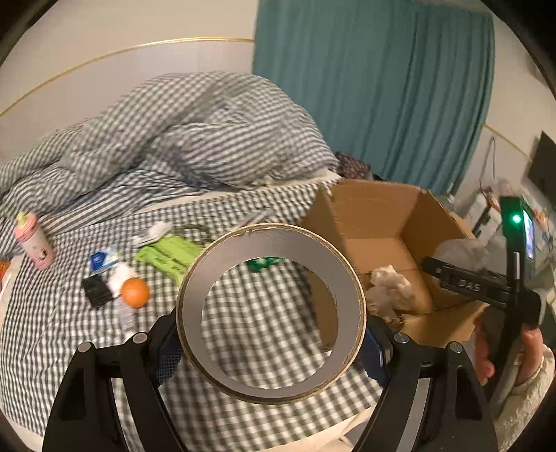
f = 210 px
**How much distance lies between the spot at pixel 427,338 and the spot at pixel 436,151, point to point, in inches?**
83.9 inches.

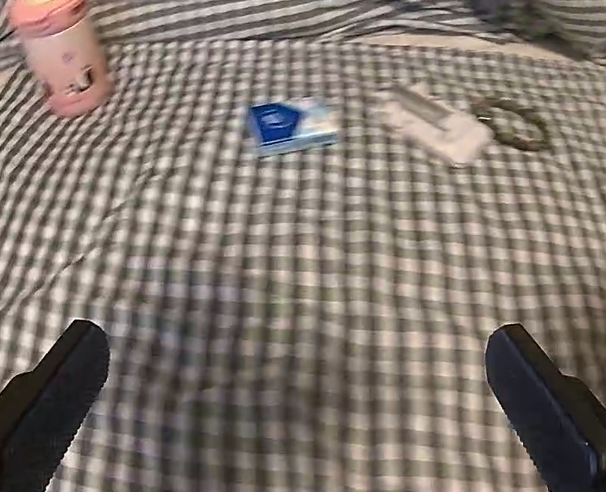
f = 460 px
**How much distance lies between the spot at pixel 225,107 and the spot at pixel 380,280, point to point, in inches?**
9.4 inches.

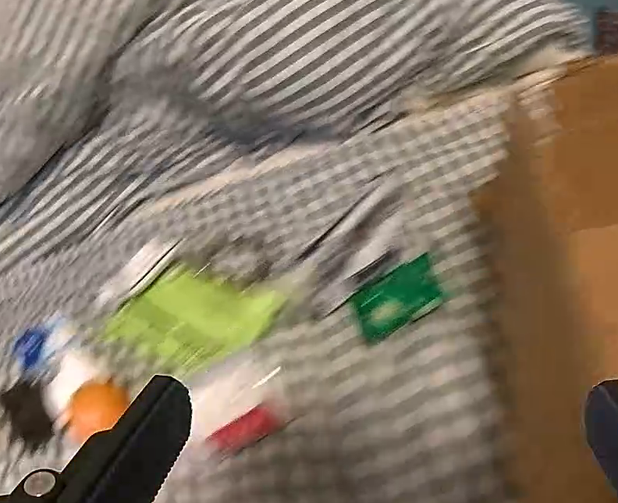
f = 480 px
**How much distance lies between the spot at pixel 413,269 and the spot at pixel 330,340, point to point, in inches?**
3.3 inches.

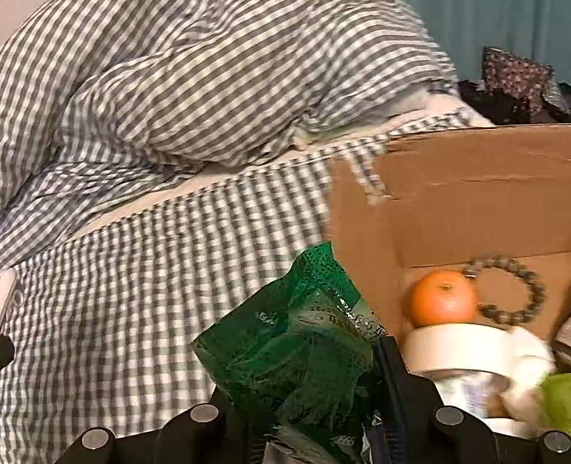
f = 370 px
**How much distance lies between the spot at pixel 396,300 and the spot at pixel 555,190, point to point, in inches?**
6.7 inches.

